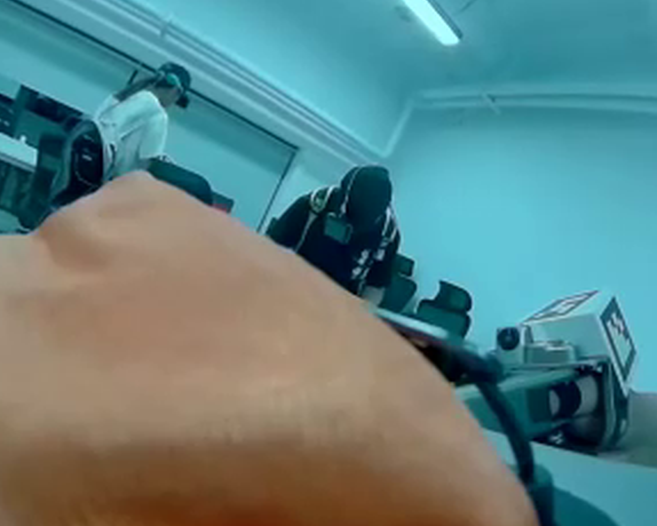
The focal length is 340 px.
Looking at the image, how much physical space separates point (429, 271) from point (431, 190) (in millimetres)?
734

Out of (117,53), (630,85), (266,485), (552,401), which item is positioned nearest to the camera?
(266,485)

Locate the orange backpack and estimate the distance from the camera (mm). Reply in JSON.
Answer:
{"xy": [177, 421], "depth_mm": 53}

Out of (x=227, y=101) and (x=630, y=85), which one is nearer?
(x=630, y=85)

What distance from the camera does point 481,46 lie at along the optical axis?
242.6 cm

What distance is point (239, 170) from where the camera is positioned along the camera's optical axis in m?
3.487

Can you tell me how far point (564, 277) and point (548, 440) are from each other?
6.942ft

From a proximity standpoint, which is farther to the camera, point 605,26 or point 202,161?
point 202,161

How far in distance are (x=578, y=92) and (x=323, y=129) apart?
87.81 inches

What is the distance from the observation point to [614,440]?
0.166m

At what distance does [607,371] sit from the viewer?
6.79 inches

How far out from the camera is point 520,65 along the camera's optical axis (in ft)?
7.721

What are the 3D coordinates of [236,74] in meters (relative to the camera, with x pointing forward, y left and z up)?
(2.765, 0.828, 1.588)

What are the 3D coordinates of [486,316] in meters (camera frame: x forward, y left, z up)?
(2.182, -1.067, -0.380)

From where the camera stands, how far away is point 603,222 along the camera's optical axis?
172.3cm

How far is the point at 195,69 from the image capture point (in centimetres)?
281.7

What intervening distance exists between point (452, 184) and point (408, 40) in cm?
139.2

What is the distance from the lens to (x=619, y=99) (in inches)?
65.50
